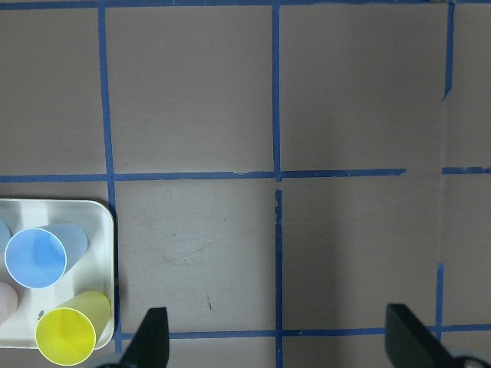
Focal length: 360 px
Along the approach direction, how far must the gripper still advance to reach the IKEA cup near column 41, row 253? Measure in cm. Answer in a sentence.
The fingertips would come level with the IKEA cup near column 41, row 253 after a forward move of 31.1 centimeters.
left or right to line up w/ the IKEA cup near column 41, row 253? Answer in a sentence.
In the photo, the IKEA cup near column 41, row 253 is found to the left of the gripper.
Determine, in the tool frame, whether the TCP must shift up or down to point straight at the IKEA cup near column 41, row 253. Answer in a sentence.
In the gripper's frame, the vertical direction toward the IKEA cup near column 41, row 253 is down.
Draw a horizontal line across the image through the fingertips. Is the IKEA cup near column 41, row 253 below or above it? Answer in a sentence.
The IKEA cup near column 41, row 253 appears above the fingertips in the image.
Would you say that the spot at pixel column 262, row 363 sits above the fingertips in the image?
No.
